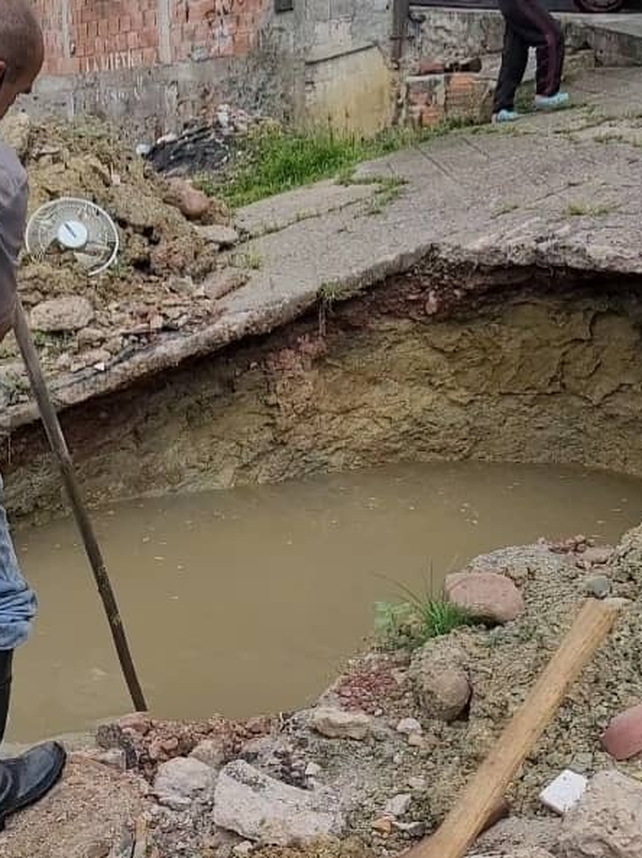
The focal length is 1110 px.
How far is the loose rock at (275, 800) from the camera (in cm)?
227.1
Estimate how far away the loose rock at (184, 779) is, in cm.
253.3
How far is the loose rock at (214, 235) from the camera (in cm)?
623.0
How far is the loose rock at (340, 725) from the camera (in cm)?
250.8
